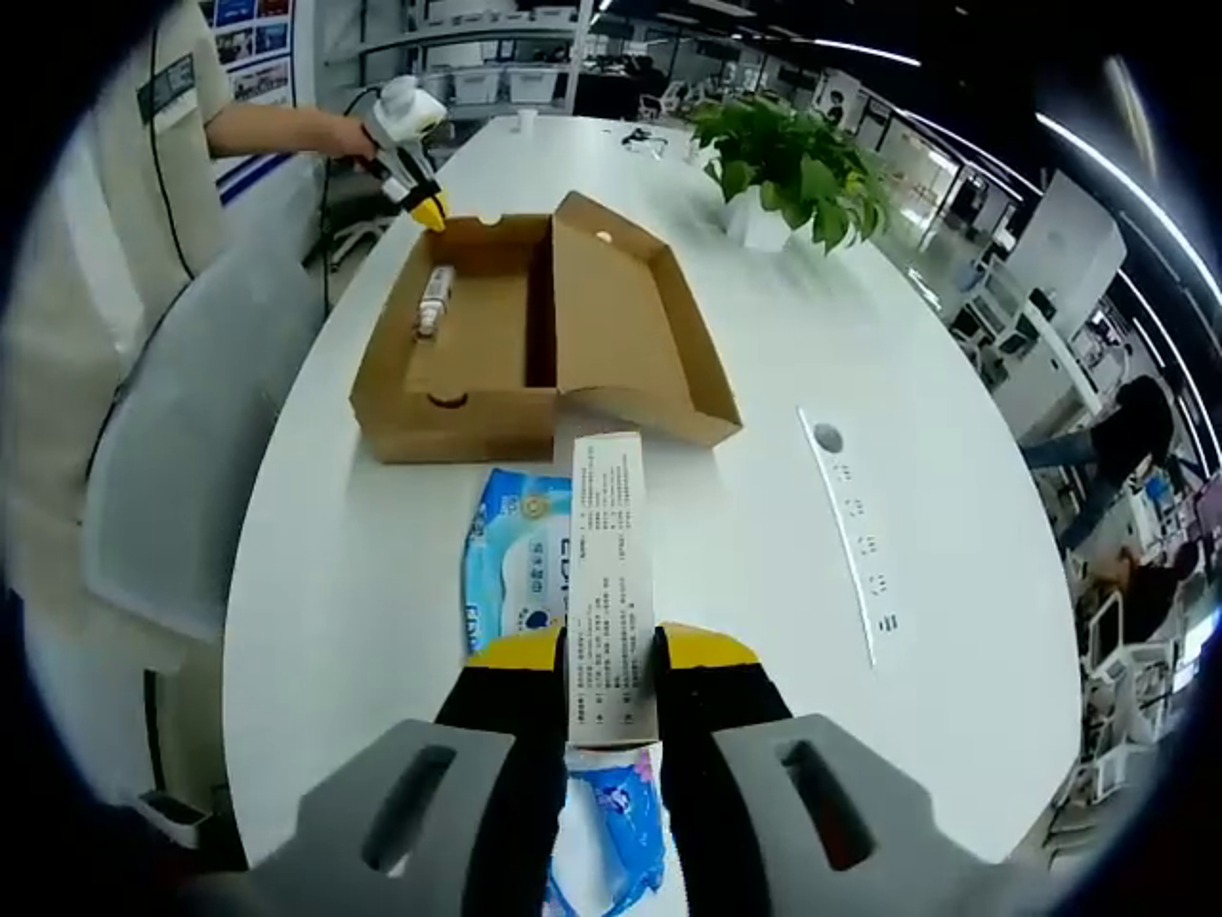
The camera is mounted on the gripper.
1. Determine whether the slim white carton is narrower than 0.5 inches. (yes/no)
no
2. Distance, the table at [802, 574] to the blue soft pack at [520, 564]? Use inches. Answer in a sentence.
The estimated distance from the blue soft pack to the table is 9.3 inches.
